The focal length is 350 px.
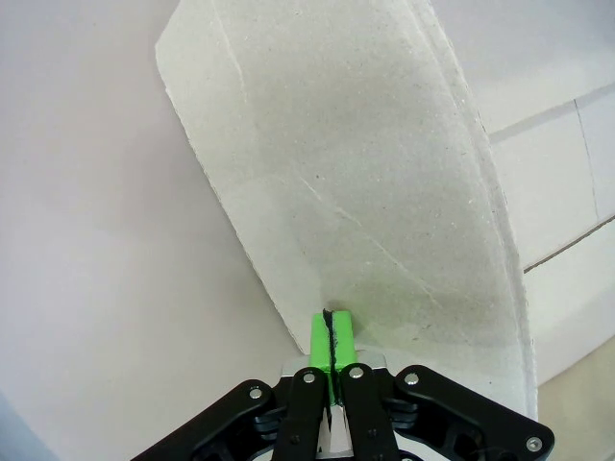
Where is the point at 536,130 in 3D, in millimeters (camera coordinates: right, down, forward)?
(141, -64, 173)

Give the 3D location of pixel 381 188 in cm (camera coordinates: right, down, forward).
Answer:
(2.5, -1.5, 11.4)

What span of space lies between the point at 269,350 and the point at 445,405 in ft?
0.497

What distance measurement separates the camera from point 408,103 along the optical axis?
0.093 metres

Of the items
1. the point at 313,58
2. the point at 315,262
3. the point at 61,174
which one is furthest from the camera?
the point at 61,174

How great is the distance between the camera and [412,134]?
97mm

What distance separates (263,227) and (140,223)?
83 millimetres

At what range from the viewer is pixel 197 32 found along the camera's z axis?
13.4 cm

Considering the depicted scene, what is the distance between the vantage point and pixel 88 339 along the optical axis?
0.225 meters

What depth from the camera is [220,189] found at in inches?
7.13

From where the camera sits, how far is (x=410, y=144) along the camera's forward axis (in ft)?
0.327

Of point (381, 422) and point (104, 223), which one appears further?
point (104, 223)

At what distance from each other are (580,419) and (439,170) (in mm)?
251

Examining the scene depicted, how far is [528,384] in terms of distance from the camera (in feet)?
0.378

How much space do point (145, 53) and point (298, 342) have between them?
0.196m

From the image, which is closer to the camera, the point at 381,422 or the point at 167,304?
the point at 381,422

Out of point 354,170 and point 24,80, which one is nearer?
point 354,170

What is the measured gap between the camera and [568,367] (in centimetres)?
22.5

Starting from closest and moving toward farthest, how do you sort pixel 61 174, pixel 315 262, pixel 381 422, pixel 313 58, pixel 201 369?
pixel 381 422, pixel 313 58, pixel 315 262, pixel 61 174, pixel 201 369

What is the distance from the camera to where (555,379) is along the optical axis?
8.83 inches

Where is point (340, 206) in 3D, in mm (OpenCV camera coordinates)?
(13, -10, 130)

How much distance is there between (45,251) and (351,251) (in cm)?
21.8

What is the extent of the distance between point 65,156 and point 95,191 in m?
0.034
